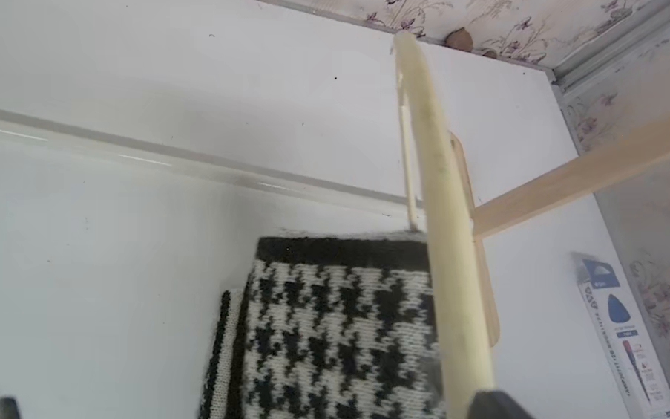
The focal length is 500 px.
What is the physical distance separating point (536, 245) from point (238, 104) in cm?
37.6

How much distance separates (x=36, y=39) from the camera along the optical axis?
15.58 inches

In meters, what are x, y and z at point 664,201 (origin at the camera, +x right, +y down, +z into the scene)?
(0.426, -0.017, 0.749)

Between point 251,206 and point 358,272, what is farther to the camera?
point 251,206

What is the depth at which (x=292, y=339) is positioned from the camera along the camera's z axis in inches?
11.84

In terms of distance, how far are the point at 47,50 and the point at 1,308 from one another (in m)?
0.21

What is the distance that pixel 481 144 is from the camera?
2.121ft

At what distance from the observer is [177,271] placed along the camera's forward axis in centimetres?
39.8

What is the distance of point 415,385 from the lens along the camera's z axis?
0.796ft

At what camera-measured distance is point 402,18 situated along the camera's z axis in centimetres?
66.9

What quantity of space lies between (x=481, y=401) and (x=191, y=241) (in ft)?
1.12

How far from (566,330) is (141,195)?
466 millimetres

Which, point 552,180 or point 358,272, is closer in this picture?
point 358,272

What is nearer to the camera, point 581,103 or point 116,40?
point 116,40

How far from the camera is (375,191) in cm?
53.5

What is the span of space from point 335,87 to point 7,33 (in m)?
0.33

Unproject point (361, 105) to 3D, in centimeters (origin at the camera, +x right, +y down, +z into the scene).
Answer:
(2.7, -11.2, 56.9)

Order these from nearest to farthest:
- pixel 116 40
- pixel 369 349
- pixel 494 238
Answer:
pixel 369 349, pixel 116 40, pixel 494 238

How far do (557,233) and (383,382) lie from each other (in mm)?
467

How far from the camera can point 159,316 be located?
1.246 ft

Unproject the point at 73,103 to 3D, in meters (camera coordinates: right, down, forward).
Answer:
(-0.227, -0.085, 0.396)

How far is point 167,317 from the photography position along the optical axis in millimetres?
383

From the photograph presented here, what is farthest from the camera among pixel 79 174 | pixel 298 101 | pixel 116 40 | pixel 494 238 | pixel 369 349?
pixel 494 238
